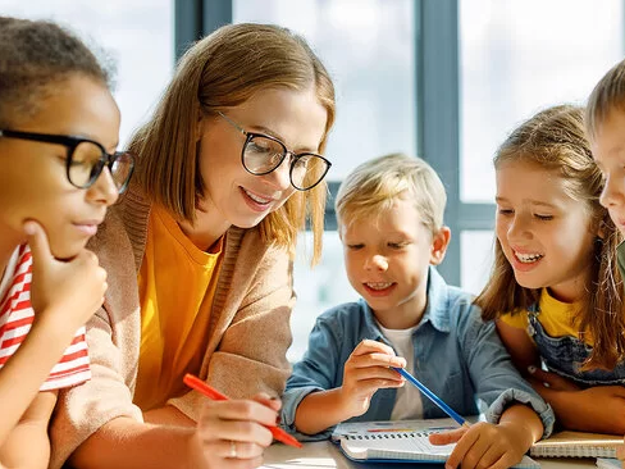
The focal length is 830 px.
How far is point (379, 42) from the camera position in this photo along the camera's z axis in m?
2.56

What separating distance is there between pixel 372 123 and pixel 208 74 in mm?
1372

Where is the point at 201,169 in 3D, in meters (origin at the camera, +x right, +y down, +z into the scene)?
(-0.17, -0.10, 1.25)

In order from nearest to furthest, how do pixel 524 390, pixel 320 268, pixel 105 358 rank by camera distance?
pixel 105 358
pixel 524 390
pixel 320 268

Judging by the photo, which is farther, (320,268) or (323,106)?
(320,268)

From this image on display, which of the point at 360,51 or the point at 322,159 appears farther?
the point at 360,51

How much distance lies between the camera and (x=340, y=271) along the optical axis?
98.8 inches

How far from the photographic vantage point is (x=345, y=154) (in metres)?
2.57

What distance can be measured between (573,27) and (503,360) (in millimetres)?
1619

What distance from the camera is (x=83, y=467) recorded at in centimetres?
103

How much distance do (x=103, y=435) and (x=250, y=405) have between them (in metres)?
0.24

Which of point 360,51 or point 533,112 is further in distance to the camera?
point 360,51

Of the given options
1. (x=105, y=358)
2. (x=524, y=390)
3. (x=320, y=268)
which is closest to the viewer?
(x=105, y=358)

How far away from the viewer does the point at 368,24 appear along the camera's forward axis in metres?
2.56

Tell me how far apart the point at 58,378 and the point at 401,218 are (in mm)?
752

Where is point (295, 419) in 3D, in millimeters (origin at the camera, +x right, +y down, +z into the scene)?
(-26, 282, 1266)

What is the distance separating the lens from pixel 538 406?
1211 mm

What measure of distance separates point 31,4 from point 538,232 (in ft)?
5.92

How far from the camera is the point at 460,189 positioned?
8.30 feet

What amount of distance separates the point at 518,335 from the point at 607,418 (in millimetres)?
255

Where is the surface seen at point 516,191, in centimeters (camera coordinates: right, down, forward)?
(33, -7, 134)

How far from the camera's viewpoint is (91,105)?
88 cm

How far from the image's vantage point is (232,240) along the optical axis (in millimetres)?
1334
